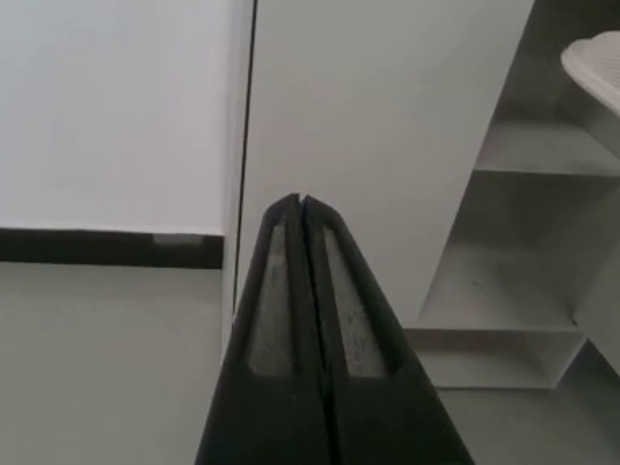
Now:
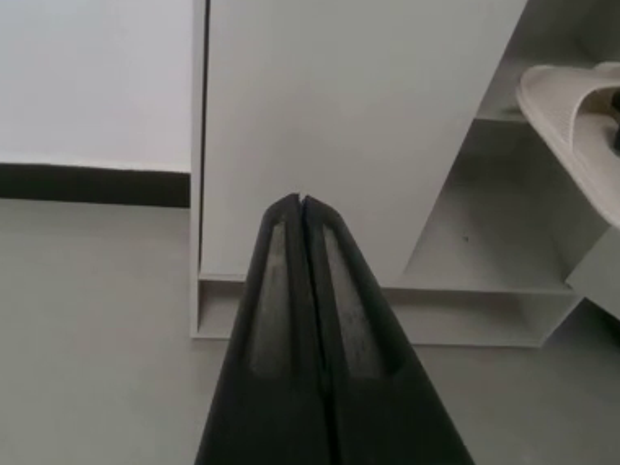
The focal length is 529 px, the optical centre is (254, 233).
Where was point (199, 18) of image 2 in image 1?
[243, 90]
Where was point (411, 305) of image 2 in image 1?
[427, 351]
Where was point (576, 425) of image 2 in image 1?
[596, 460]
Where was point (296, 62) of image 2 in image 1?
[322, 125]
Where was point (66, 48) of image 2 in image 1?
[108, 124]
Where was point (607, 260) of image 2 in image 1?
[605, 295]
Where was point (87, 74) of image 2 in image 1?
[126, 146]
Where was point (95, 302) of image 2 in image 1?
[130, 355]
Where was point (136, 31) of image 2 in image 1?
[171, 109]
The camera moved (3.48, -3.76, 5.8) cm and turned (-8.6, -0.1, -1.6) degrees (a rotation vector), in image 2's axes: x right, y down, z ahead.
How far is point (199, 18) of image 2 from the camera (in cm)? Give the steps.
In image 1: (243, 90)
Lens distortion: small
With the camera's turn undone = (243, 90) rotated by (8.6, 0.1, 1.6) degrees = (249, 0)
Disparity in x = 249 - 199 = 50 px
Pixels from centre = 249 - 254 = -5 px
Depth = (focal length * move right - pixels from centre * move ahead) / disparity = (529 * 3.48 - (-5) * 5.8) / 50 = (1840.92 - (-29)) / 50 = 1869.92 / 50 = 37.4 cm
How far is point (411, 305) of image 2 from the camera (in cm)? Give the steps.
In image 1: (427, 351)
Lens distortion: small
With the camera's turn undone = (427, 351) rotated by (8.6, 0.1, 1.6) degrees = (422, 274)
Disparity in y = 274 - 305 = -31 px
Pixels from centre = 274 - 233 = 41 px
Depth = (focal length * move down - pixels from centre * move ahead) / disparity = (529 * (-3.76) - 41 * 5.8) / (-31) = (-1989.04 - 237.8) / (-31) = -2226.84 / (-31) = 71.8 cm
